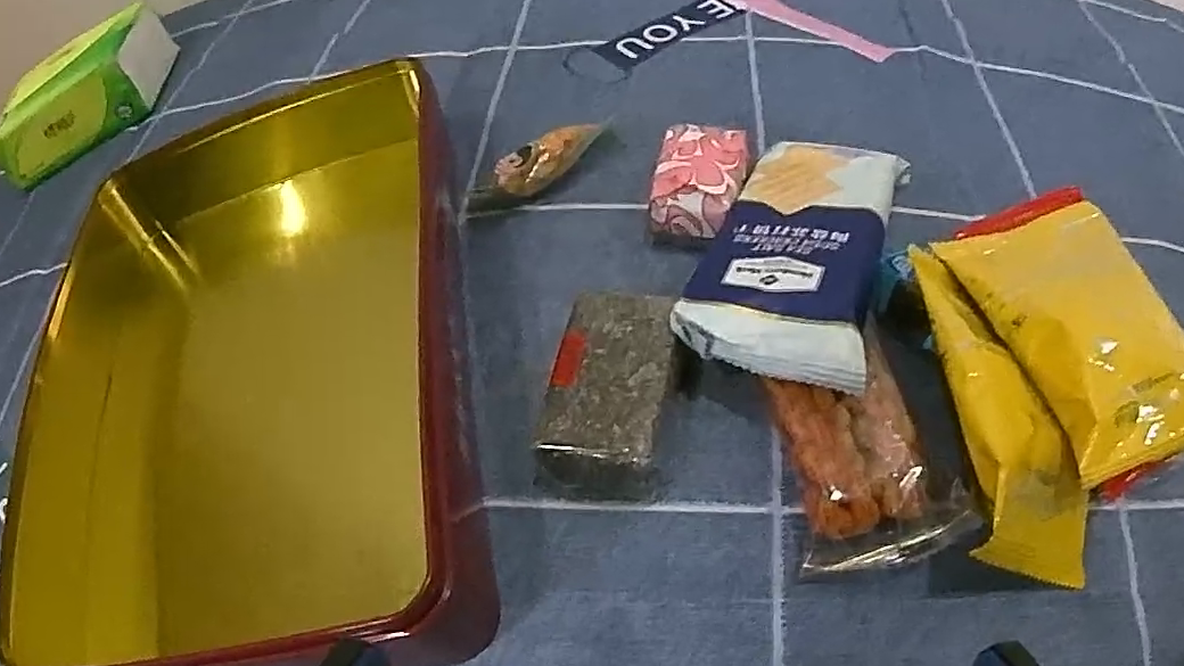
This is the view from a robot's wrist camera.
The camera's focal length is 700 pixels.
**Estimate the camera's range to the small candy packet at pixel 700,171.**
About 24.3 centimetres

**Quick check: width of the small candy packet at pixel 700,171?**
About 3.2 centimetres

